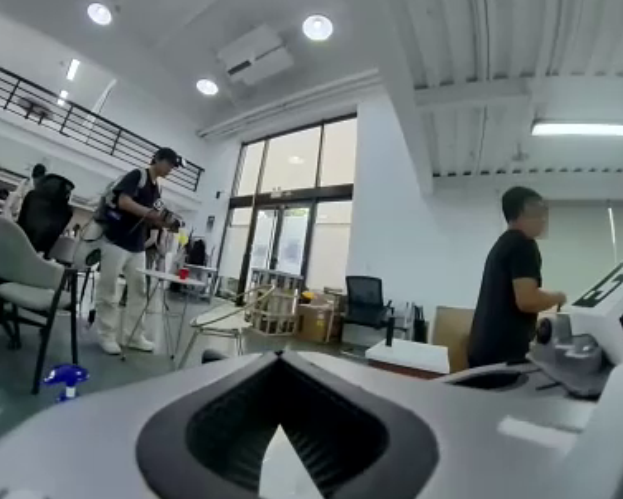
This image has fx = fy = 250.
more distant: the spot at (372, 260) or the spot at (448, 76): the spot at (372, 260)
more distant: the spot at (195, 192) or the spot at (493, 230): the spot at (195, 192)
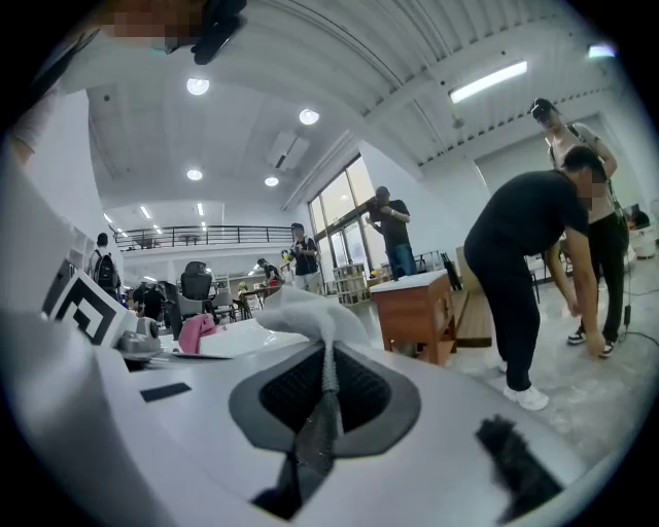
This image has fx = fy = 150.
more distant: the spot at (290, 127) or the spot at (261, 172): the spot at (261, 172)
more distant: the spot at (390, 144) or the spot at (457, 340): the spot at (390, 144)
